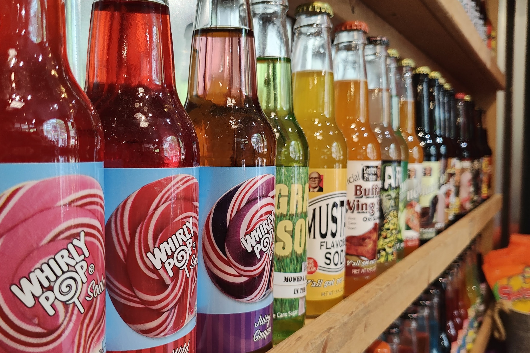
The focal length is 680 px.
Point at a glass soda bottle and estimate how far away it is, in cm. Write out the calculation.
Position in the image: (320, 156)
Endpoints: (311, 4), (329, 306)
Span in the image = √((329 - 311)² + (306 - 4)²) = 303 px
Actual span ≈ 23.4 cm
Depth = focal length · actual span / span in the image = 680 · 23.4 / 303 = 52.5 cm
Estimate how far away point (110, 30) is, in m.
0.374
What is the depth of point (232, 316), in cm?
41.3
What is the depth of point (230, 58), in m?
0.431
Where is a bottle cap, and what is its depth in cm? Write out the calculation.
Position in the image: (315, 8)
Endpoints: (296, 7), (332, 8)
Span in the image = √((332 - 296)² + (8 - 7)²) = 36 px
Actual span ≈ 2.7 cm
Depth = focal length · actual span / span in the image = 680 · 2.7 / 36 = 51.0 cm
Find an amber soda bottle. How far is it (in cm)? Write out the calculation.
Position in the image: (356, 155)
Endpoints: (349, 23), (365, 283)
Span in the image = √((365 - 349)² + (283 - 23)²) = 260 px
Actual span ≈ 22.8 cm
Depth = focal length · actual span / span in the image = 680 · 22.8 / 260 = 59.6 cm
